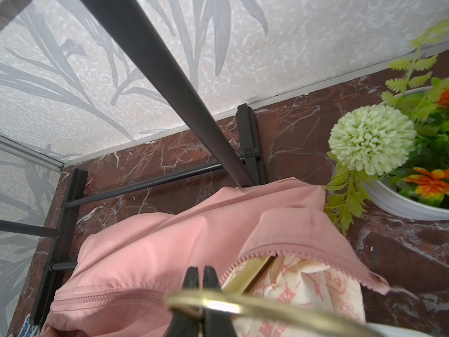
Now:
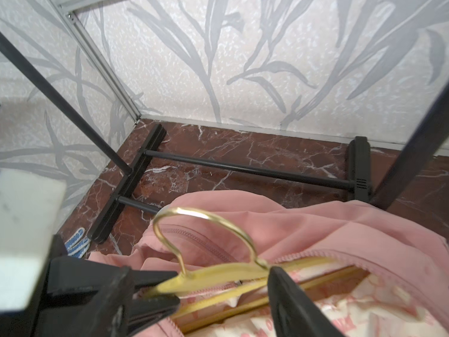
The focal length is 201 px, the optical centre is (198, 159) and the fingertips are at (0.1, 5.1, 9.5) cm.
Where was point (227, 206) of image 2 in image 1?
[112, 245]
